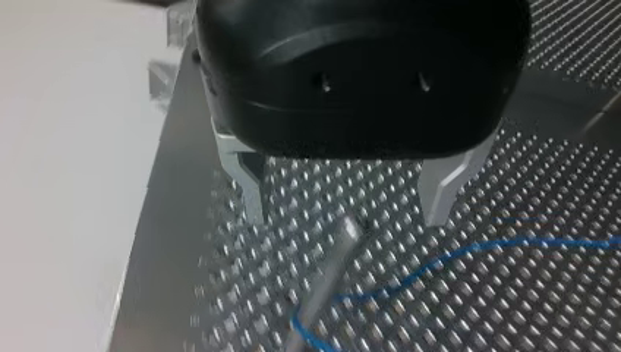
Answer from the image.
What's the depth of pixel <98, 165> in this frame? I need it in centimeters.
35.9

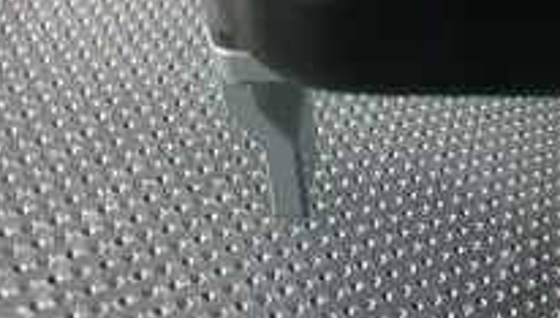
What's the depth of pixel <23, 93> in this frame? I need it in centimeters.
59.3

